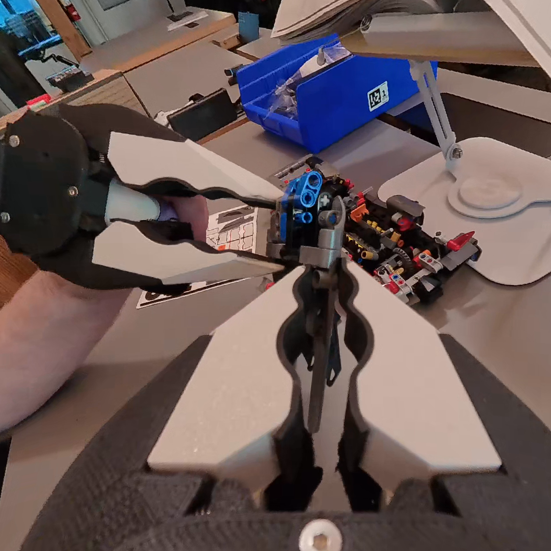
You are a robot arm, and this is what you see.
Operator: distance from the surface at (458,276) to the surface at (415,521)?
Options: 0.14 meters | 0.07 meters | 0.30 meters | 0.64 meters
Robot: 0.30 meters
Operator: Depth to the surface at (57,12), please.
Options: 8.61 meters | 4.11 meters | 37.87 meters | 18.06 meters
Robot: 4.11 meters
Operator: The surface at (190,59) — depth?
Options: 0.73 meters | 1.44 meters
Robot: 1.44 meters
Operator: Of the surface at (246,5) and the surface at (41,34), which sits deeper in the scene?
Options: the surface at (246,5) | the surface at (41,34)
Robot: the surface at (41,34)
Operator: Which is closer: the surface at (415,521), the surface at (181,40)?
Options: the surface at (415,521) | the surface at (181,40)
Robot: the surface at (415,521)
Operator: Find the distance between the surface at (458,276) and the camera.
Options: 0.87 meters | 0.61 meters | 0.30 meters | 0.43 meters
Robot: 0.30 meters
